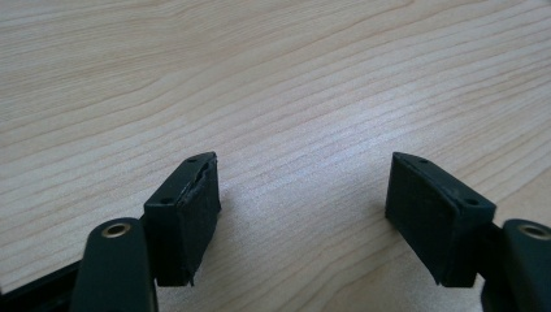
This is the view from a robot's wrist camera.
the surface at <478, 76> distance from lens: 14.0 centimeters
the surface at <150, 125> distance from viewpoint: 12.6 centimeters
nearer item, the surface at <135, 96> vs the surface at <489, 202>: the surface at <489, 202>
3D dist the surface at <407, 196> to the surface at <489, 202>: 2.1 centimeters
measured depth of the surface at <312, 274>: 9.5 centimeters
the surface at <407, 196> distance from lens: 8.1 centimeters
